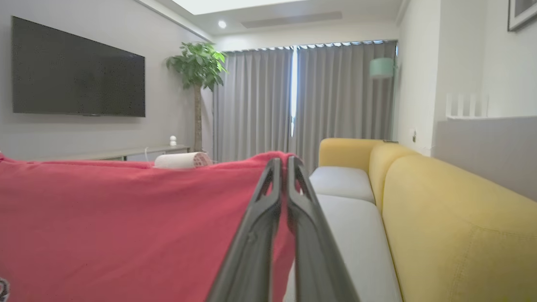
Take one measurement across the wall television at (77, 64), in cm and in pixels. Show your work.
Actual span ≈ 69.7 cm
Opposite edges: (76, 114), (79, 36)
Span in pixels = √((79 − 76)² + (114 − 36)²) = 78 px
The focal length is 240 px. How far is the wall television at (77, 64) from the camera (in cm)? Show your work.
Distance from the camera = focal length × actual span / span in pixels = 240 × 69.7 / 78 = 214.5 cm
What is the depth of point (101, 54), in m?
2.255
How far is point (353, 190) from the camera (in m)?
1.747
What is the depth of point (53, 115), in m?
1.969
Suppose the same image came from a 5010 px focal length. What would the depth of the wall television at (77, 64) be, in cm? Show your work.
Distance from the camera = focal length × actual span / span in pixels = 5010 × 69.7 / 78 = 4476.9 cm
